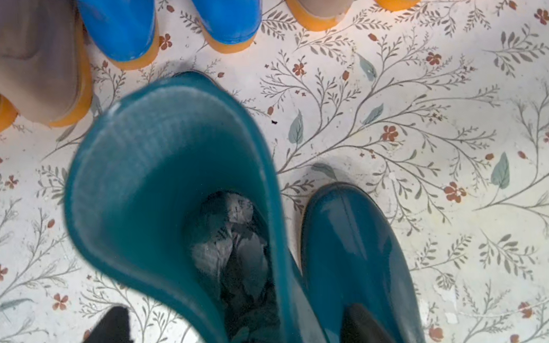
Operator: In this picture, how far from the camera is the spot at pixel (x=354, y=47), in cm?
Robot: 36.8 centimeters.
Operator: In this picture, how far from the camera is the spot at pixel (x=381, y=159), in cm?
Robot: 35.6 centimeters.
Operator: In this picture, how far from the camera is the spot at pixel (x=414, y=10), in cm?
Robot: 38.0 centimeters.
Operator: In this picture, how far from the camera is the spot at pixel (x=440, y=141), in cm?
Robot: 36.5 centimeters.
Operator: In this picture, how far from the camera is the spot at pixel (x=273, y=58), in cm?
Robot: 35.7 centimeters.
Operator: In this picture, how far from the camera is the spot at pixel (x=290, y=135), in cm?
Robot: 34.9 centimeters.
